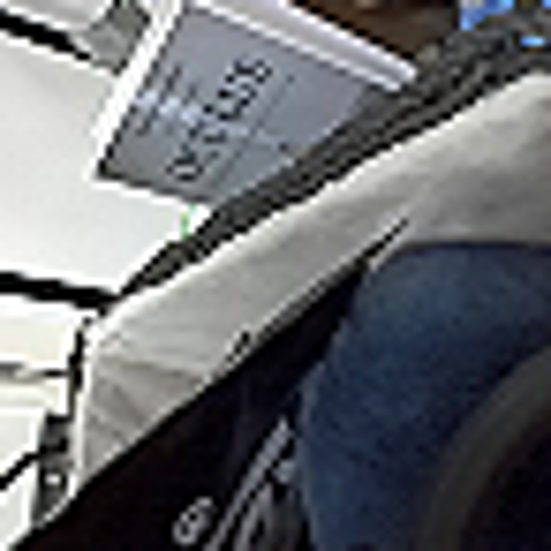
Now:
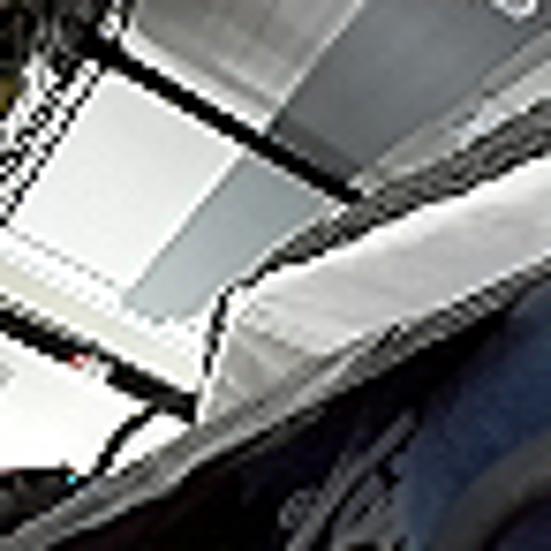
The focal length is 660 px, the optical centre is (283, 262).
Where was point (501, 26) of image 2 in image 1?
out of view
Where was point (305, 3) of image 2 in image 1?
out of view
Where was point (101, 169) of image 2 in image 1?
out of view
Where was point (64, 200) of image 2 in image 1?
out of view
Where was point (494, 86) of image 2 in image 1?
out of view
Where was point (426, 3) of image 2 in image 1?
out of view
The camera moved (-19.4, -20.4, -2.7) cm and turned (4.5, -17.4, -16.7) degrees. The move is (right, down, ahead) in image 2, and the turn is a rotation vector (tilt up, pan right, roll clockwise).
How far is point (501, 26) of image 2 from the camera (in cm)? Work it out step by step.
Match in image 1: out of view, so can't triangulate
Depth by eye: about 53.6 cm
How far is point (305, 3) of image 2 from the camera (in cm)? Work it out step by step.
Match in image 1: out of view, so can't triangulate
Depth by eye: about 65.0 cm
